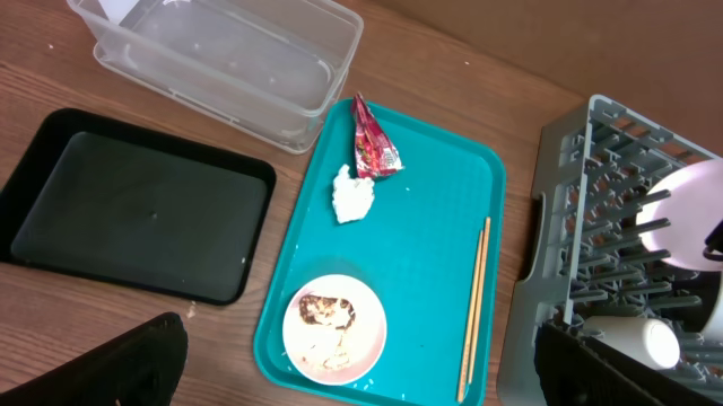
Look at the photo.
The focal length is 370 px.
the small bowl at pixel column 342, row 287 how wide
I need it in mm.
128
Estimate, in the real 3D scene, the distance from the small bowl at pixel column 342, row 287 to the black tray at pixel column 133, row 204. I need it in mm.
277
